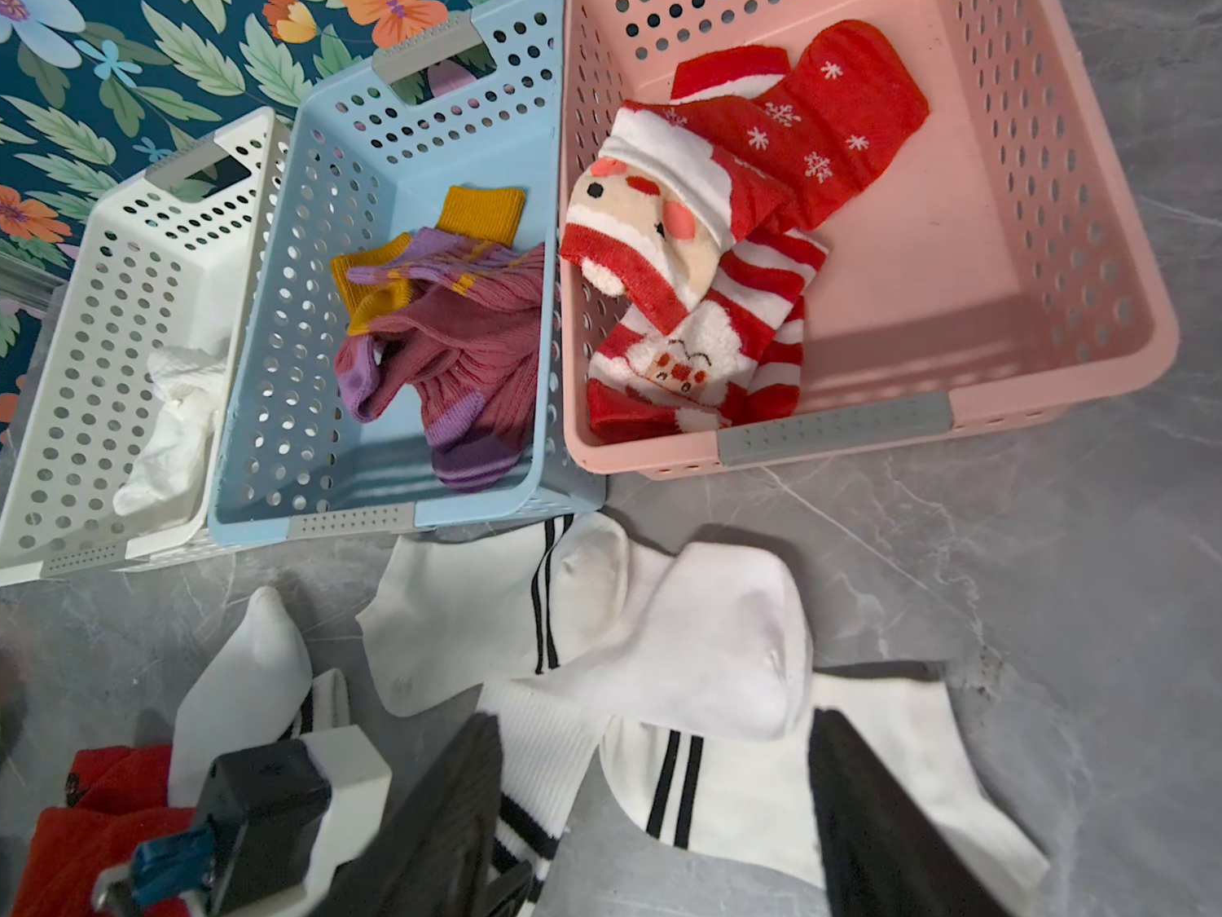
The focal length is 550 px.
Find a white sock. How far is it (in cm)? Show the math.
Pixel: (485, 610)
Endpoints: (478, 540), (521, 675)
Span in pixels = sqrt((521 - 478)**2 + (675 - 540)**2) = 142 px
True span ~ 7.7 cm
Depth = focal length * true span / span in pixels = 550 * 7.7 / 142 = 29.8 cm
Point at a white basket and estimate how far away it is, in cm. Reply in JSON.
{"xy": [170, 253], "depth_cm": 48.8}
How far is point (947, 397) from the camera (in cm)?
18.2
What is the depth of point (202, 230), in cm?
48.1
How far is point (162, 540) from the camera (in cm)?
30.5
